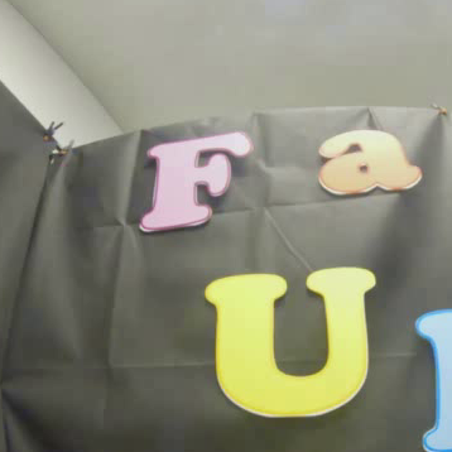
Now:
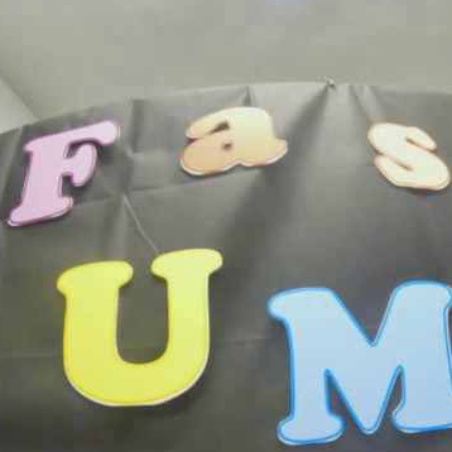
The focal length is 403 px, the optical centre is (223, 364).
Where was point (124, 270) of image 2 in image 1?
[278, 284]
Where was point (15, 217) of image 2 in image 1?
[148, 223]
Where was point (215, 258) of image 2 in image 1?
[369, 277]
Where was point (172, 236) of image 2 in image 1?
[320, 253]
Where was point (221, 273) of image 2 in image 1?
[373, 292]
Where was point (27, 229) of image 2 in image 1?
[162, 235]
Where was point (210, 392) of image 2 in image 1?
[361, 404]
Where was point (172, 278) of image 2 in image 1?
[328, 294]
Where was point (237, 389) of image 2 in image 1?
[386, 402]
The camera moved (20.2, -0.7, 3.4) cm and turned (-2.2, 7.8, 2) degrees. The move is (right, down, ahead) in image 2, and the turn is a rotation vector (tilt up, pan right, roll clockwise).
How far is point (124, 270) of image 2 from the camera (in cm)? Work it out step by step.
In image 1: (278, 284)
Lens distortion: too large to triangulate
Depth ≈ 81.6 cm
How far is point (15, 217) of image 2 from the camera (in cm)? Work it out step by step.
In image 1: (148, 223)
Lens distortion: too large to triangulate
Depth ≈ 88.4 cm
